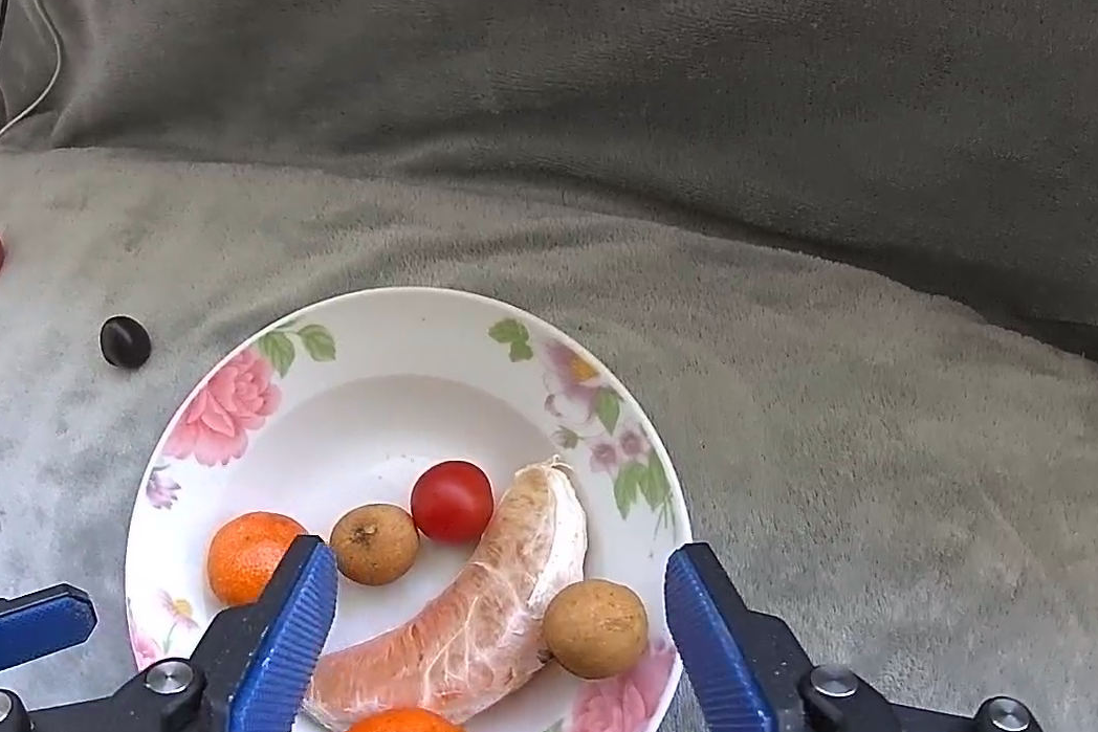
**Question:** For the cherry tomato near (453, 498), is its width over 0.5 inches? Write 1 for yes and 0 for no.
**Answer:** 1

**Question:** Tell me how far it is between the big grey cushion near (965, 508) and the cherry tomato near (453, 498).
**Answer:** ~6.8 inches

